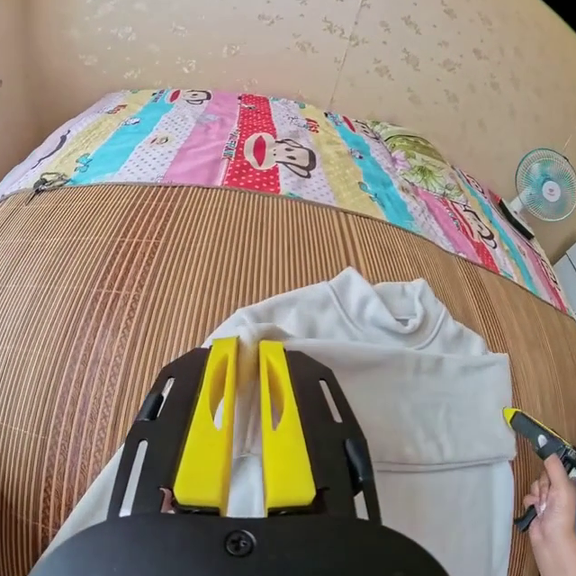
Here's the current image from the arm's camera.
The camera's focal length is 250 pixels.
> How far does the camera sit from the spot at [290, 302]?
A: 11.3 inches B: 17.2 inches
A
> I want the depth gap: how far behind the spot at [86, 469] is the spot at [400, 333]?
A: 22.1 inches B: 6.3 inches C: 11.8 inches
B
> Looking at this photo, is the spot at [464, 469] farther from the camera than the spot at [417, 210]?
A: Yes B: No
B
> depth check: the spot at [183, 250] vs the spot at [120, 373], which is farther
A: the spot at [183, 250] B: the spot at [120, 373]
A
> Tell me how far it is between the spot at [290, 302] and the spot at [400, 333].
A: 3.0 inches B: 5.7 inches
B
